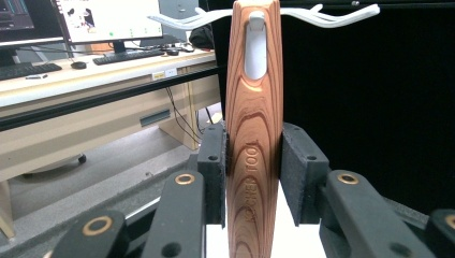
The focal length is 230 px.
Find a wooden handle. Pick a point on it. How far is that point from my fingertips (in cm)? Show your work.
Where the fingertips would meet: at (247, 144), depth ≈ 11.4 cm
Wooden handle: at (253, 133), depth ≈ 9.5 cm
Ahead = object depth - fingertip depth = 9.5 - 11.4 = -1.9 cm
Right of the fingertips ≈ 0.1 cm
Down from the fingertips ≈ -0.6 cm
Distance = √(ahead² + right² + down²) = √((-1.9)² + 0.1² + (-0.6)²) = 2.0 cm
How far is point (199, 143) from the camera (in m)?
1.89
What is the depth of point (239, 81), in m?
0.09
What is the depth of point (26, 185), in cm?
158.9
